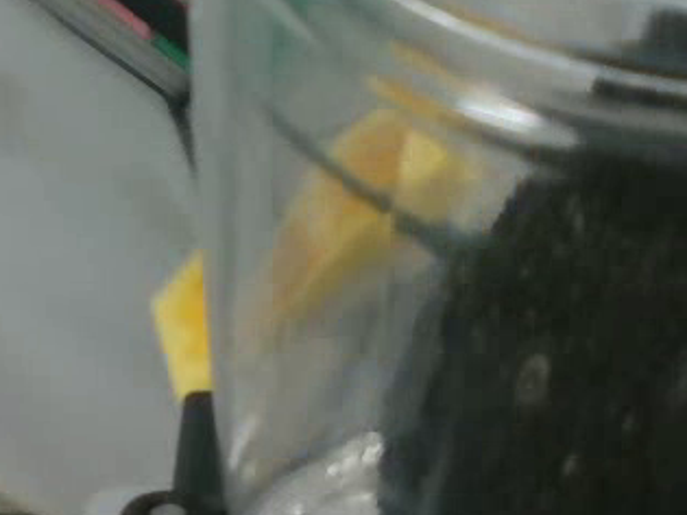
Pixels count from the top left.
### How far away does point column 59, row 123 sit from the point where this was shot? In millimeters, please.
1797 millimeters

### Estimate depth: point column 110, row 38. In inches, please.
88.6 inches

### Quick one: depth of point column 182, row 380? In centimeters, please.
97.3 centimeters

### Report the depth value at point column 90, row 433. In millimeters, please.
1214 millimeters

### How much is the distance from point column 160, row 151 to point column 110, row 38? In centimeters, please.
32.8 centimeters

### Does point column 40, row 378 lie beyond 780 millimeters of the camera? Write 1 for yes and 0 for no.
1

